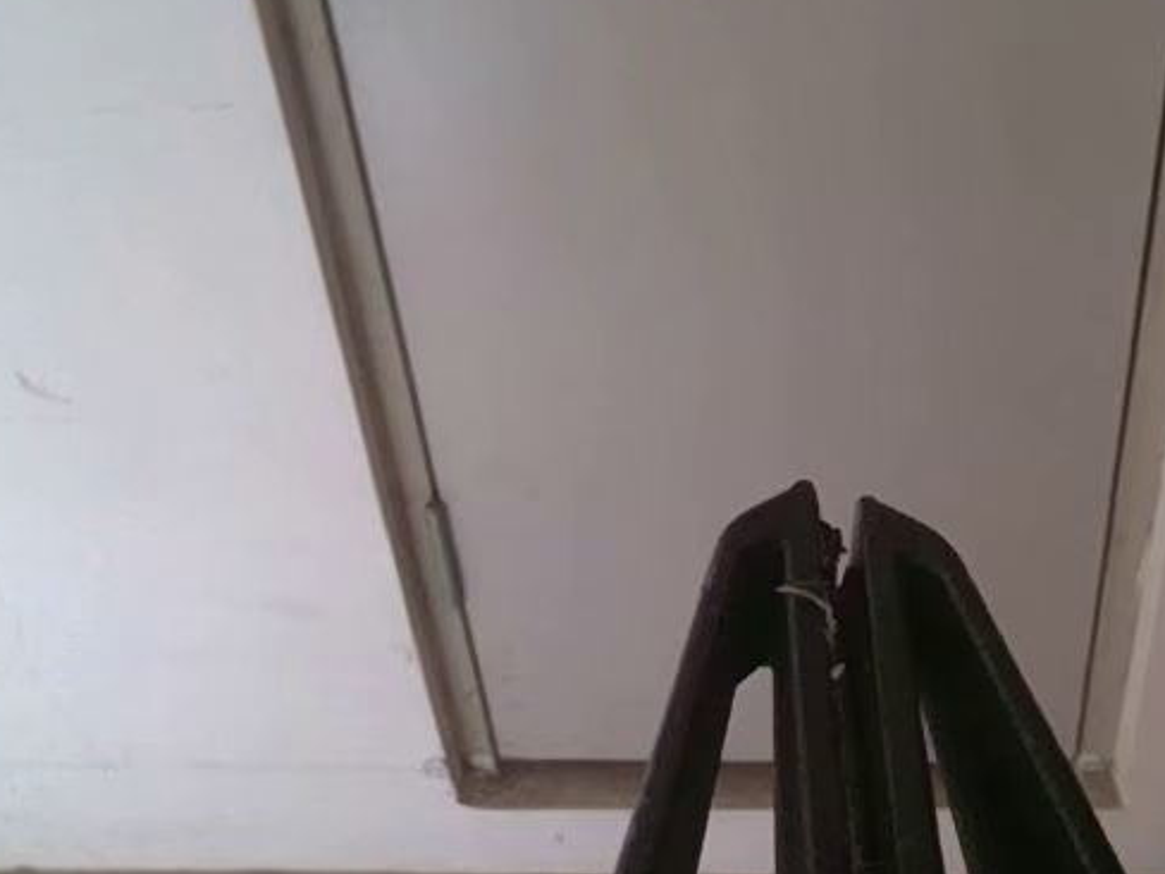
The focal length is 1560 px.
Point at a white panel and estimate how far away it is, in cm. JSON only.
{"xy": [738, 218], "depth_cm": 100.1}
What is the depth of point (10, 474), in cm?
114.4
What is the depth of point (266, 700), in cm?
128.9
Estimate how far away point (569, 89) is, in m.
0.952
